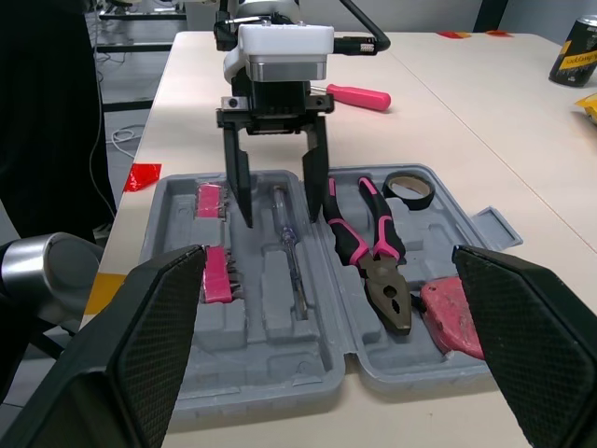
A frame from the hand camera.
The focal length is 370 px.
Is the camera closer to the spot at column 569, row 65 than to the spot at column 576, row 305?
no

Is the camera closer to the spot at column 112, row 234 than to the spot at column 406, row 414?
no

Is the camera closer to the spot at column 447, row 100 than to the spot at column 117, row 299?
no

